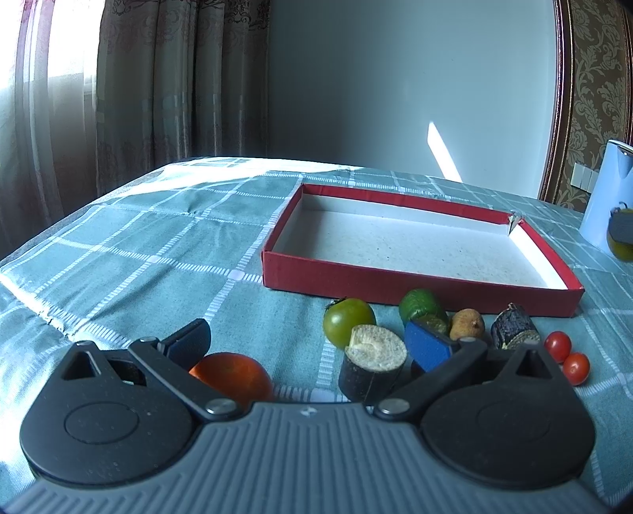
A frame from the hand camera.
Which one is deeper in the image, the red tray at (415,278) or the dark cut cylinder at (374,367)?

The more distant is the red tray.

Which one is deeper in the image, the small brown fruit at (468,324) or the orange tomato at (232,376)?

The more distant is the small brown fruit.

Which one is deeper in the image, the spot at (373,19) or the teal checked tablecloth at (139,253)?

The more distant is the spot at (373,19).

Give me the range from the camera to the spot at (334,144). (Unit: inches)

I'd estimate 47.5 in.

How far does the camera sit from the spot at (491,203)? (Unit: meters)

The spot at (491,203) sits about 0.509 m away.

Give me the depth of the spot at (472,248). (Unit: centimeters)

About 32.0 cm.

